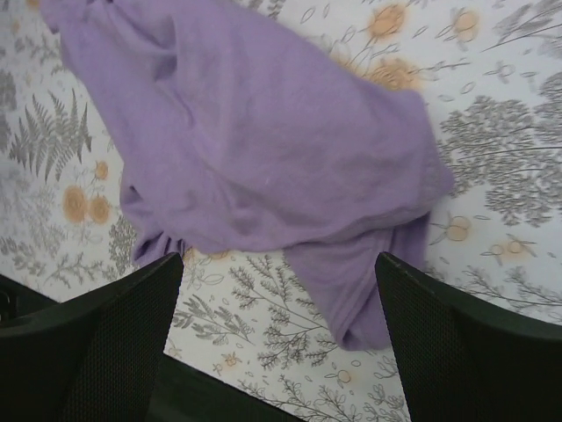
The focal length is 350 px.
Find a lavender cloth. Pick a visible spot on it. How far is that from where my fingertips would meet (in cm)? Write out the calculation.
Where the fingertips would meet: at (278, 259), depth ≈ 14.9 cm
Lavender cloth: at (256, 149), depth ≈ 20.7 cm
Forward = object depth - fingertip depth = 20.7 - 14.9 = 5.8 cm
Right of the fingertips ≈ -1.3 cm
Down from the fingertips ≈ -5.9 cm
Total distance = sqrt(forward^2 + right^2 + down^2) = sqrt(5.8^2 + (-1.3)^2 + (-5.9)^2) = 8.4 cm
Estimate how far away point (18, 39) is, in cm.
39.0
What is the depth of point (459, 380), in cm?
7.9
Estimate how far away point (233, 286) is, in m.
0.276
